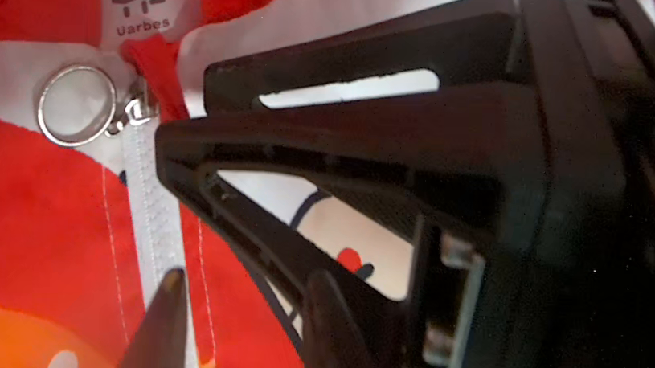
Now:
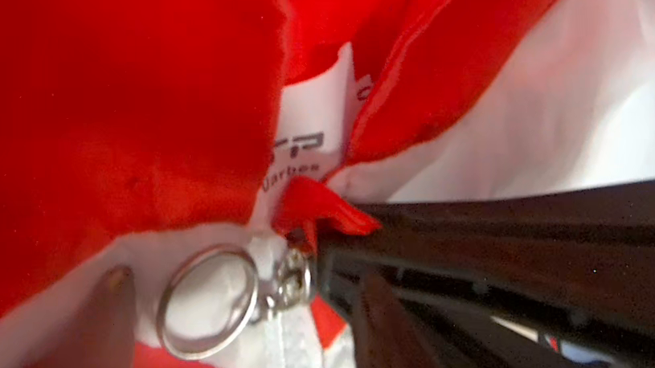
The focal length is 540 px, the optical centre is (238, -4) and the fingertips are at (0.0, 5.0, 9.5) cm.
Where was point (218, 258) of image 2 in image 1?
[82, 72]
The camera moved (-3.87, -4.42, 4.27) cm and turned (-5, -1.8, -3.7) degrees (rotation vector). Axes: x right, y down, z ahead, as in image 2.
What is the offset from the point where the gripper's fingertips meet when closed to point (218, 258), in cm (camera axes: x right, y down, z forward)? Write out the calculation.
In image 1: (82, 72)
Lens distortion: small
Corrected for the turn = (82, 72) rotated by (5, 1.8, 3.7) degrees = (98, 15)
Parallax in y = 15 - 258 = -243 px
Pixels from centre = 15 - (-4) = 19 px
Depth = (focal length * move down - pixels from centre * move ahead) / parallax = (540 * (-4.42) - 19 * 4.27) / (-243) = (-2386.8 - 81.13) / (-243) = -2467.93 / (-243) = 10.2 cm
Right of the camera: about -0.4 cm
Down from the camera: about 4.6 cm
From the fingertips = (right, down, depth) - fingertips = (-0.4, 4.6, 10.2) - (0.0, 5.0, 9.5) = (-0.4, -0.4, 0.7) cm
Between the fingers? maybe
